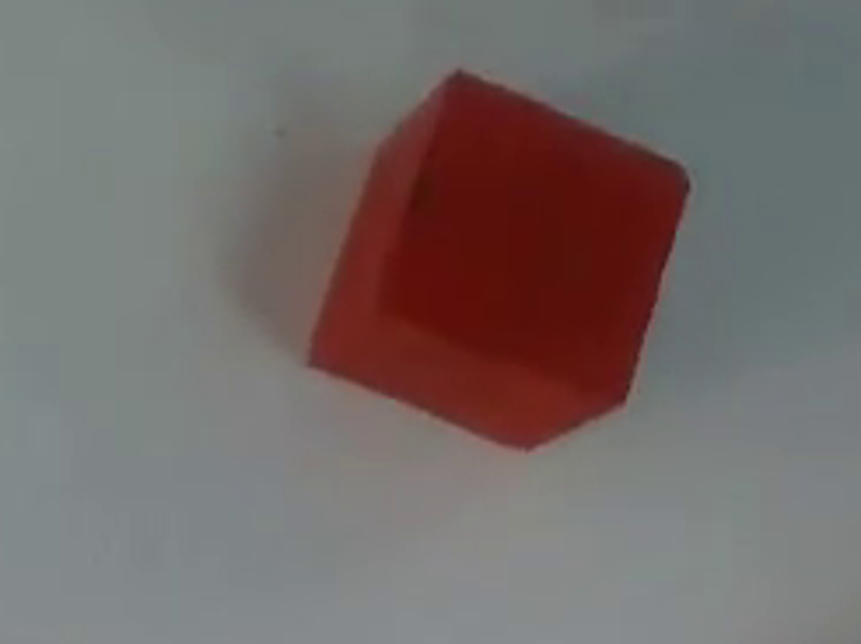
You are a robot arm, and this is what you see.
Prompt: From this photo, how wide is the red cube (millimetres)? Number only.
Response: 59

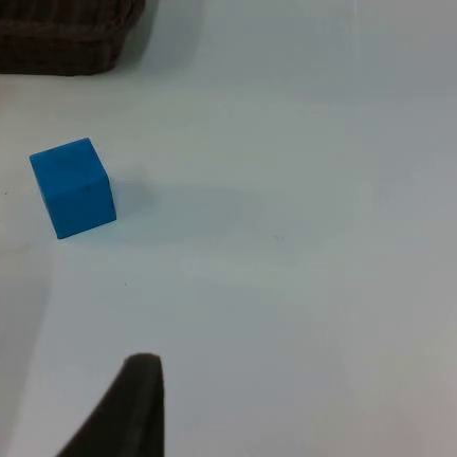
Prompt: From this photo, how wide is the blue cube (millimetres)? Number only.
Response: 48

